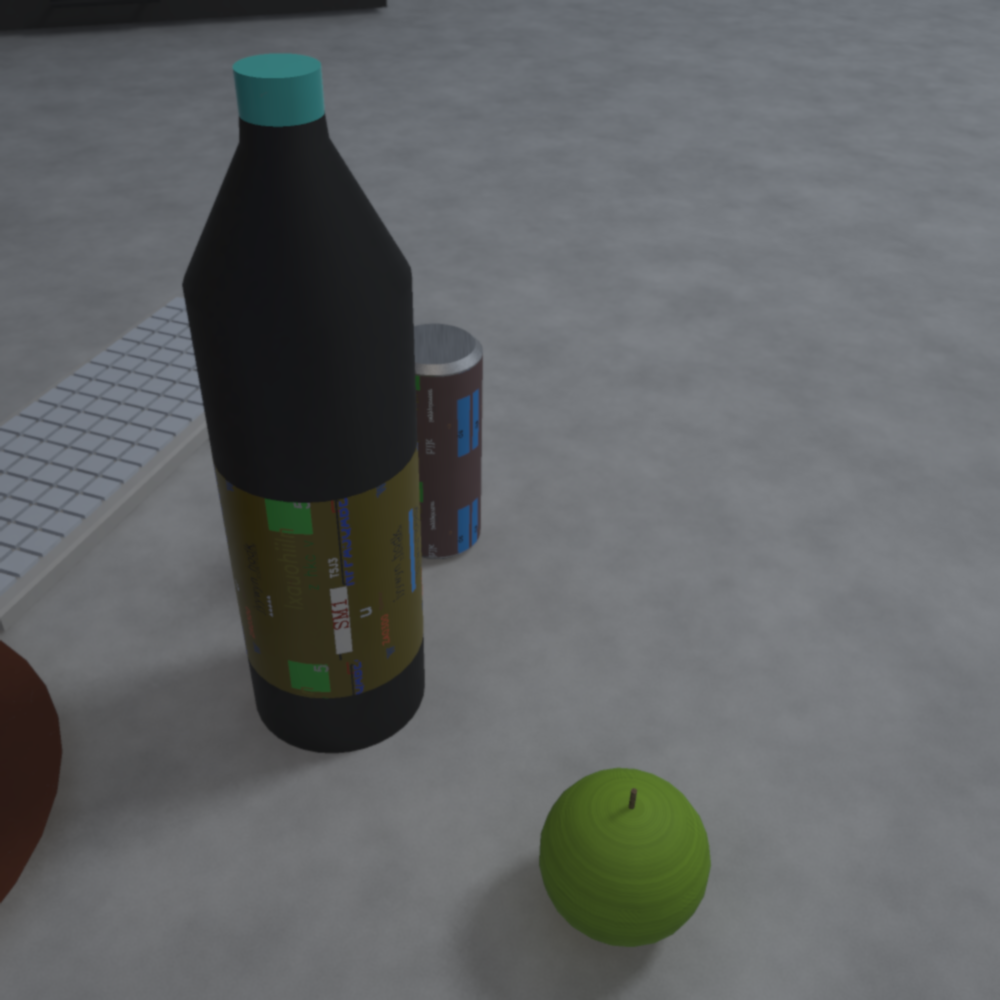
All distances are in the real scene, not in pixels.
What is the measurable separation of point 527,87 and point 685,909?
119.8 cm

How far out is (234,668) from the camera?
56.2 centimetres

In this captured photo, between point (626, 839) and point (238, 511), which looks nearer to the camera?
point (626, 839)

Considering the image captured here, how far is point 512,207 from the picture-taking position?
106.6 centimetres

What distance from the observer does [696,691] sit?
0.556 metres

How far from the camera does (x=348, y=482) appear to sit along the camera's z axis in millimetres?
424

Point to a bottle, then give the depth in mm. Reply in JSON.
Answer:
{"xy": [311, 420], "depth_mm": 401}

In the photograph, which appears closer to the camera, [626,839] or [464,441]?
[626,839]

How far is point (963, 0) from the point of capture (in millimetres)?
1838

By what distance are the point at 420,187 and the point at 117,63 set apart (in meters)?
0.606

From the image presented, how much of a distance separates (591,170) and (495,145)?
127 mm

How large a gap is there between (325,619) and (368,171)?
0.788m

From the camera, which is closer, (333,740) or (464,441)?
(333,740)

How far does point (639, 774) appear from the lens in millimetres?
439

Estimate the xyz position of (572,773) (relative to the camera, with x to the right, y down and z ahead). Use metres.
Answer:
(0.035, 0.132, 0.512)

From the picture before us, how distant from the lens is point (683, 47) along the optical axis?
155.8 cm

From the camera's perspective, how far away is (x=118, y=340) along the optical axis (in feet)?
2.632

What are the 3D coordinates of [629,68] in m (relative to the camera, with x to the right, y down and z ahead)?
(0.179, -0.597, 1.466)
